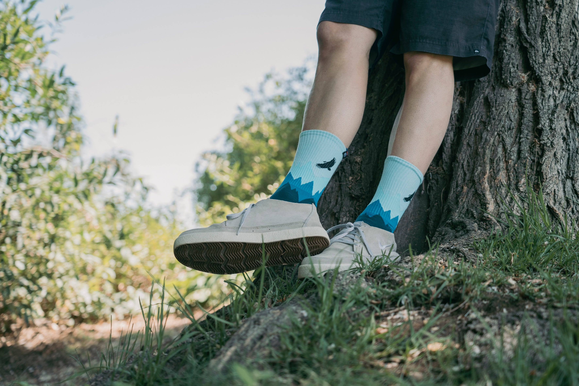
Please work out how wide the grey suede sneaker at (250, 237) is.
Approx. 9.8cm
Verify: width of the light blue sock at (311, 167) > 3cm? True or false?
True
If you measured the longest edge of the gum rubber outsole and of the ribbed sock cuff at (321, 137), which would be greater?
The gum rubber outsole
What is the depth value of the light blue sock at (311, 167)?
Approx. 84.5cm
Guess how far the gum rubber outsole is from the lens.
Approx. 79.4cm
